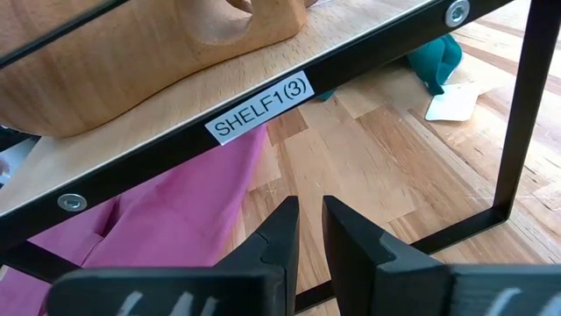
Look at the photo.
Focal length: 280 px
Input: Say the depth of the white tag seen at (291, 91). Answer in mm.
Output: I'd say 82 millimetres.
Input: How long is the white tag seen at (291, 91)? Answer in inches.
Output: It's about 1.2 inches long.
